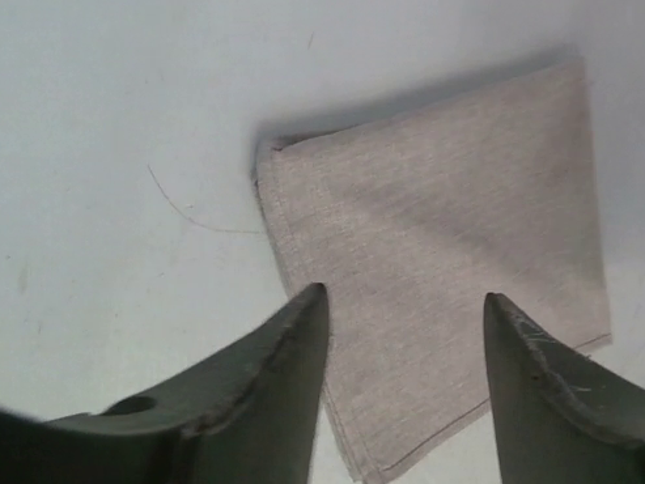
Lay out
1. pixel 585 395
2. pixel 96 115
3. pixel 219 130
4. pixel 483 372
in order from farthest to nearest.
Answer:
pixel 483 372 → pixel 219 130 → pixel 96 115 → pixel 585 395

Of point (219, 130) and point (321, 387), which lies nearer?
point (321, 387)

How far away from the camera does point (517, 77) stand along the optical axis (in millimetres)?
373

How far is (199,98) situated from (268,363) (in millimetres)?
228

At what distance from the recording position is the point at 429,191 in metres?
0.364

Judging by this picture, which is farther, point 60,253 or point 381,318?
point 381,318

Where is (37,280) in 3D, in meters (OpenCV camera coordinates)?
(-0.134, 0.018, 0.290)

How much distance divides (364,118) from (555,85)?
142mm

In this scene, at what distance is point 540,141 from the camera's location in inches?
15.20

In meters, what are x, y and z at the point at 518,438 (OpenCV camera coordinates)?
(0.036, 0.036, 0.098)

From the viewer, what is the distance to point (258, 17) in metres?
0.298

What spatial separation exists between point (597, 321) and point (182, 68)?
0.383 metres

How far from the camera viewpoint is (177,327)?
32.3 cm

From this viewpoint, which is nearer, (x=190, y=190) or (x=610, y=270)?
(x=190, y=190)

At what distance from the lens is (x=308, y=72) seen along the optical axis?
31.6 centimetres

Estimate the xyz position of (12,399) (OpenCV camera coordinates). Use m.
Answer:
(-0.149, 0.077, 0.299)

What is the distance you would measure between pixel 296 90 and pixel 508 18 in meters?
0.158

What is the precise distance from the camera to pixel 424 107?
340 millimetres

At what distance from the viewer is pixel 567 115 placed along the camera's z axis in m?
0.379

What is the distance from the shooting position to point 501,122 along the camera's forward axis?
0.365 meters

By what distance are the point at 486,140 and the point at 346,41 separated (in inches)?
4.62

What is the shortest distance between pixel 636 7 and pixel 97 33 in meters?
0.378

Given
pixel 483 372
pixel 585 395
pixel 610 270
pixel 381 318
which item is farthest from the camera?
pixel 610 270
